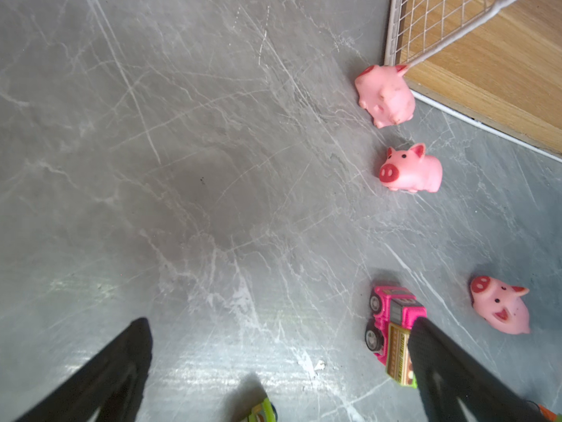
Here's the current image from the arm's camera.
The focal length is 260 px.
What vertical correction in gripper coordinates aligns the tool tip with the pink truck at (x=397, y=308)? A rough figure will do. Shift 6 cm down.
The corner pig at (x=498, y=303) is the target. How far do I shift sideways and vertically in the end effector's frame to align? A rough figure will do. The gripper should go 17 cm to the right and 9 cm down.
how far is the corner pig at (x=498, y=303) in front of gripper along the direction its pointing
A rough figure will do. 8 cm forward.
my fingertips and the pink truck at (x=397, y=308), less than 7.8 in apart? yep
